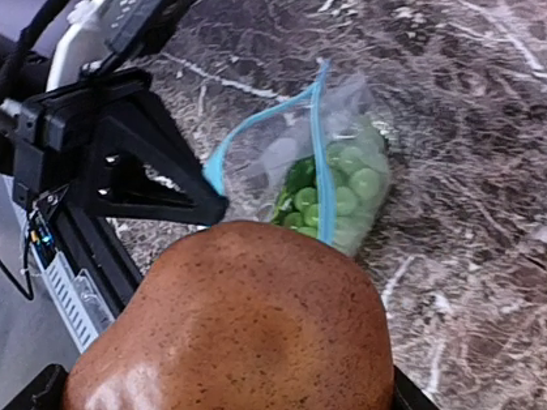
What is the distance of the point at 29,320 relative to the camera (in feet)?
1.650

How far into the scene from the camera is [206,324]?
70mm

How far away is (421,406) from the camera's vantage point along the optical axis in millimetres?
80

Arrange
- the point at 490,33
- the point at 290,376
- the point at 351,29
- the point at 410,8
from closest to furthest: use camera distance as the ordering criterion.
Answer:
the point at 290,376 → the point at 490,33 → the point at 410,8 → the point at 351,29

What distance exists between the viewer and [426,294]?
286mm

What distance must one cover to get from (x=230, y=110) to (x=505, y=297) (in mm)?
280

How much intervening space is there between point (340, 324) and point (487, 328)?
0.232 metres

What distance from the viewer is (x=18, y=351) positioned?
0.504 meters

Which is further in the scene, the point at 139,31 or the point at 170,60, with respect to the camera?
the point at 170,60

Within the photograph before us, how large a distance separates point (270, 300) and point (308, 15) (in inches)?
14.19

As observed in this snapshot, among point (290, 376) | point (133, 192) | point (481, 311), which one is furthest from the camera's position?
point (481, 311)

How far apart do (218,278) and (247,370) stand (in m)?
0.016

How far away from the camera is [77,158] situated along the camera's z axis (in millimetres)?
217

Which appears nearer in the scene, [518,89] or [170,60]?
[518,89]

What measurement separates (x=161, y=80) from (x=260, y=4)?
13.8cm

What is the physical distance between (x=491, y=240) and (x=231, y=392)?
0.829 ft

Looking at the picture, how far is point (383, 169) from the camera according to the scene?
29.1 cm

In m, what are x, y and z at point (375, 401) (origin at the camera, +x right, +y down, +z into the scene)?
(0.020, 0.037, 0.078)

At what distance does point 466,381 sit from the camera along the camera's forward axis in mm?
260

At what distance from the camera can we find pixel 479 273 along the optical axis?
0.271 meters

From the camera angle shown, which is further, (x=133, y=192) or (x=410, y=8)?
(x=410, y=8)

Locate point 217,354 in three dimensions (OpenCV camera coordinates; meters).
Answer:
(-0.009, 0.024, 0.069)

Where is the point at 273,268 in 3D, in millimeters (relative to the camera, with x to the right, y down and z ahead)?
(0, 11, 78)
